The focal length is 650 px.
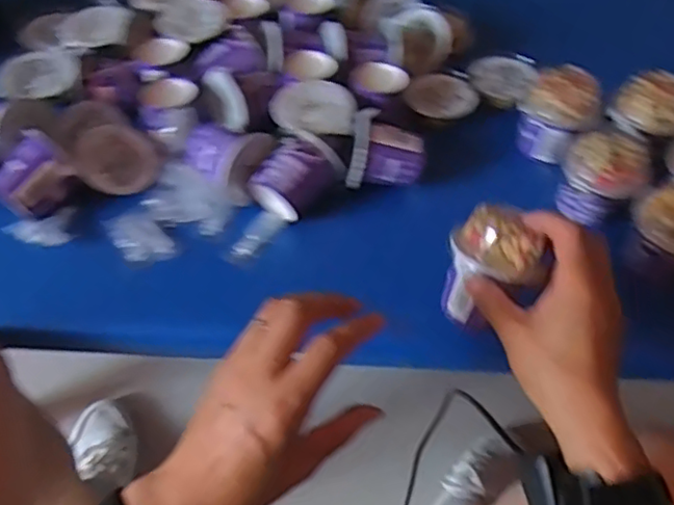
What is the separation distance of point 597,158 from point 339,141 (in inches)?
8.71

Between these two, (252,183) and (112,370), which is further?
(112,370)

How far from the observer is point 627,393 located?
0.929m

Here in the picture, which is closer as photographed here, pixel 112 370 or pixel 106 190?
pixel 106 190

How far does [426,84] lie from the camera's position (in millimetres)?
672

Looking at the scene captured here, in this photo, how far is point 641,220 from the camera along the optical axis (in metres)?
0.529

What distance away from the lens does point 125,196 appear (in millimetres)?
596

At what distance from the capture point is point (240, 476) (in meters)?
0.342

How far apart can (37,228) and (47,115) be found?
0.108 m

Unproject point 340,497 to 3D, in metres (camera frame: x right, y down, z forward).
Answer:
(0.005, 0.345, 0.911)

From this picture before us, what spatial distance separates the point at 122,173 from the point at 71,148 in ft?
0.157

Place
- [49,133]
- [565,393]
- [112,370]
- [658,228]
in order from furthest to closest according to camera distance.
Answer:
[112,370], [49,133], [658,228], [565,393]

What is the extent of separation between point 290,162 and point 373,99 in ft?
0.357

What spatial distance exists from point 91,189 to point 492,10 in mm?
641

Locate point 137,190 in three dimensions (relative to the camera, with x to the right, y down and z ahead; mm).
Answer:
(-186, -58, 600)

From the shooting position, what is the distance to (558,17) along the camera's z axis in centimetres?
96.1

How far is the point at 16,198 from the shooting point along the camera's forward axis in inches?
21.79

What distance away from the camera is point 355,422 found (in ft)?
1.293

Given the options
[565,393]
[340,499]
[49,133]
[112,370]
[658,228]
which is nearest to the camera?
[565,393]

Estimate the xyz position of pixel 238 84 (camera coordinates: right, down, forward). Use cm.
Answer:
(-9.2, -15.8, 60.6)

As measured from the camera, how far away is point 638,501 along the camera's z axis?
34.3cm

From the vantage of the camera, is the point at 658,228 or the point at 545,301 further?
the point at 658,228

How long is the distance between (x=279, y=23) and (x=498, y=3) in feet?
1.316
